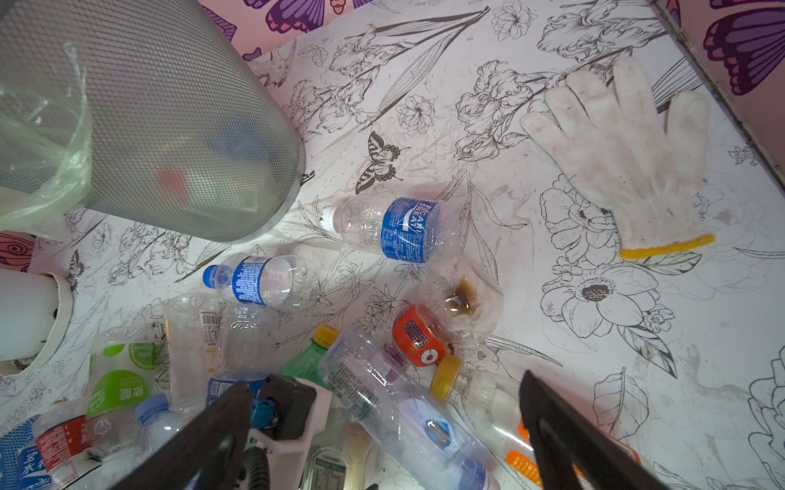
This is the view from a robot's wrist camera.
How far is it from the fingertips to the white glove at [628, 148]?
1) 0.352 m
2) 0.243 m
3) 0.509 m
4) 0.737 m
1
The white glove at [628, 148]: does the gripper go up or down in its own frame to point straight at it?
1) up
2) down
1
